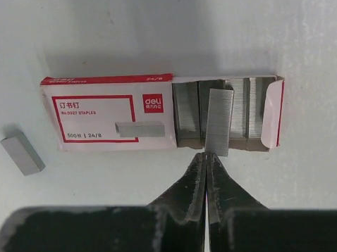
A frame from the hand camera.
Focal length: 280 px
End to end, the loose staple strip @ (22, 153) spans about 2.9 centimetres.
